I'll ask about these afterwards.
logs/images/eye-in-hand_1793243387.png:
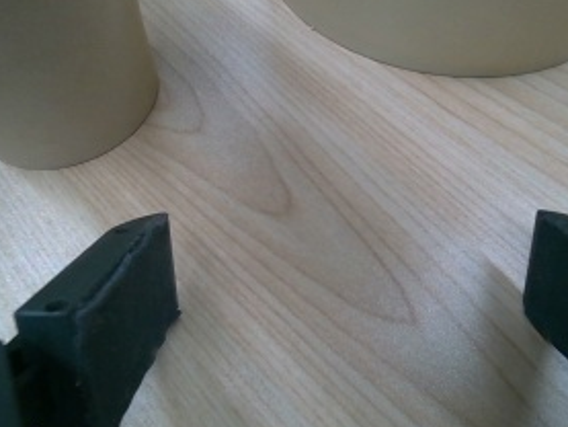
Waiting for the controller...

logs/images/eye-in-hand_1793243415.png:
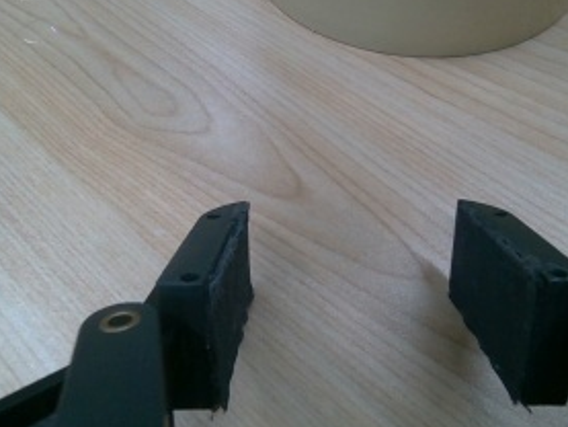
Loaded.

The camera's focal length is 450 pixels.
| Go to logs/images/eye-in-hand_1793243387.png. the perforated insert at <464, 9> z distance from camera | 114 mm |
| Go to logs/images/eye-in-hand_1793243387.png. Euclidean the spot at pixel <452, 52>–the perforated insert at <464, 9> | 15 mm |
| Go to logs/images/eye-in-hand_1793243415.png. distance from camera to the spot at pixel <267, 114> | 139 mm |
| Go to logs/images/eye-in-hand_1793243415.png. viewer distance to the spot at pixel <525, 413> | 92 mm |
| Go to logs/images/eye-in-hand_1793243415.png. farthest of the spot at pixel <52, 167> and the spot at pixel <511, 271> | the spot at pixel <52, 167> |
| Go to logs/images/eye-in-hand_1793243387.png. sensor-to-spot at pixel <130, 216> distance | 116 mm |
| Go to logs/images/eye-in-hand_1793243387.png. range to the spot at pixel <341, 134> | 124 mm |
